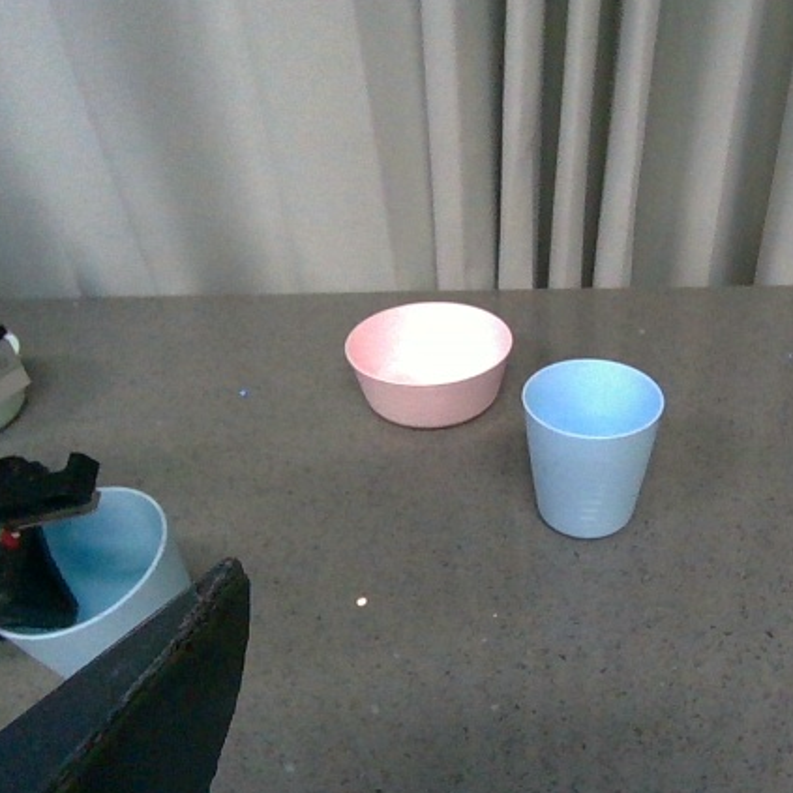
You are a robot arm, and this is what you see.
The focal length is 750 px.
* **the cup at (595, 409) breadth (m):** 0.06
* **the cup at (595, 409) longest dimension (m):** 0.10
* **depth at the pink bowl at (428, 360) (m):** 0.59
